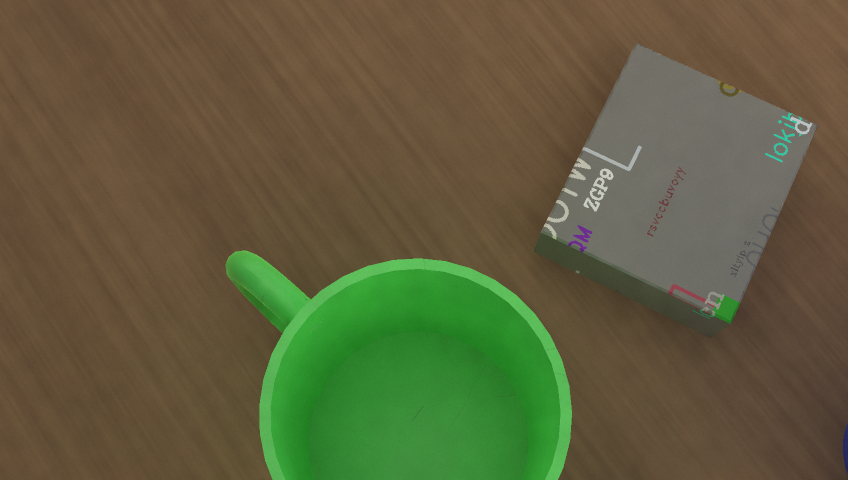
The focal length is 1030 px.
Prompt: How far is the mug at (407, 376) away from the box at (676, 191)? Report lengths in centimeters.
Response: 11.4

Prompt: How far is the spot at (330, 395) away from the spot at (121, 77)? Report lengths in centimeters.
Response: 15.0

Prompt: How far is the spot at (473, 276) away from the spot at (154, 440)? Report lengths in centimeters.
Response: 14.8

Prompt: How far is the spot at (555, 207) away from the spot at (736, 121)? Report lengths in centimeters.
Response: 7.3

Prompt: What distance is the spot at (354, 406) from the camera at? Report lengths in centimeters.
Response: 36.2

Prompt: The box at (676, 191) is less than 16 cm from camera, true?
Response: No

